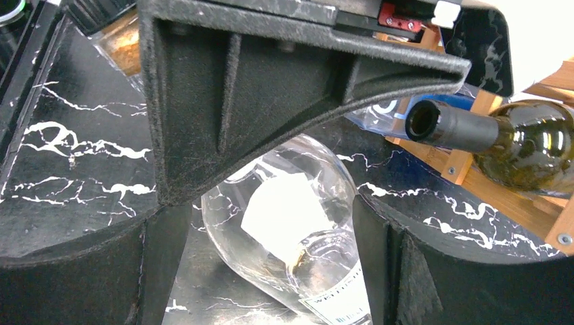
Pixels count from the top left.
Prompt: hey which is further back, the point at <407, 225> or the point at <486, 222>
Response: When the point at <407, 225> and the point at <486, 222> are compared by camera distance, the farther is the point at <486, 222>.

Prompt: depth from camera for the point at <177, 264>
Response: Along the camera's viewing axis, the point at <177, 264> is 129 millimetres out.

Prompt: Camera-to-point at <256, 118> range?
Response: The point at <256, 118> appears at a camera distance of 99 millimetres.

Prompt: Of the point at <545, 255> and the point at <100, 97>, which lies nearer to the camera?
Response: In the depth comparison of the point at <545, 255> and the point at <100, 97>, the closer one is the point at <100, 97>.

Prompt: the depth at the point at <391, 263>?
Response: From the viewpoint of this photo, the point at <391, 263> is 99 millimetres away.

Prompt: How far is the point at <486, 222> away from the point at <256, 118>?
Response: As the crow flies, the point at <486, 222> to the point at <256, 118> is 435 millimetres.

